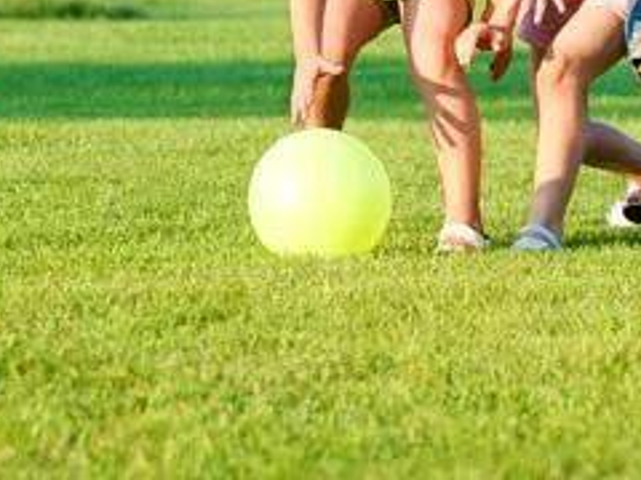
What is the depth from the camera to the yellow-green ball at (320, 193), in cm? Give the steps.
Edges: (247, 193), (393, 193)
True size parallel to the image plane ≈ 34.7 cm
Size in the image = 393 - 247 = 146 px
Focal length ≈ 3040 px
Distance = focal length * true size / size in the image = 3040 * 34.7 / 146 = 722.5 cm
